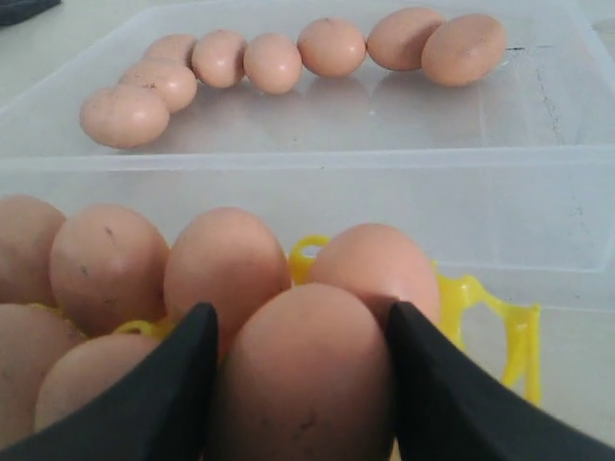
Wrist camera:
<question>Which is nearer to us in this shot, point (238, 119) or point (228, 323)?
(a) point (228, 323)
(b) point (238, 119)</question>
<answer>(a)</answer>
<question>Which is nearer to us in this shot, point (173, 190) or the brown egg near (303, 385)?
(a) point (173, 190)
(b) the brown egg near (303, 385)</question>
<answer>(b)</answer>
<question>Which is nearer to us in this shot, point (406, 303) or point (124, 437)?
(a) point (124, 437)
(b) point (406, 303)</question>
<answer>(a)</answer>
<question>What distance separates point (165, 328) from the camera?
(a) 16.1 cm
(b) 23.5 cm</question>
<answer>(a)</answer>
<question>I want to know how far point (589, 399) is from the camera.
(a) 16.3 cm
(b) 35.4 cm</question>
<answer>(a)</answer>
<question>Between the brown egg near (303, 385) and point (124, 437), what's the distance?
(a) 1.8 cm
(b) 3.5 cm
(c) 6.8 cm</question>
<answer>(b)</answer>
